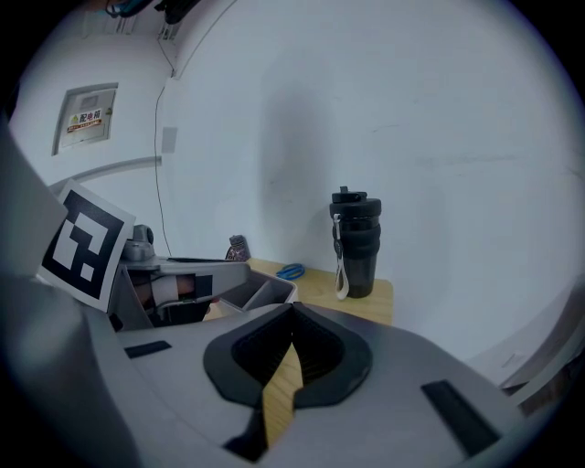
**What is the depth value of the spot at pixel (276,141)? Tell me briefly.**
Close to 30.3 centimetres.

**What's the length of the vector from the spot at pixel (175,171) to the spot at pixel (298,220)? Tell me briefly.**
roughly 106.0 centimetres

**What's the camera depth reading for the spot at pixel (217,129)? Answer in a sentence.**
I'd say 40.5 centimetres.

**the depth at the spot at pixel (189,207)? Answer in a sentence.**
I'd estimate 74.1 centimetres.

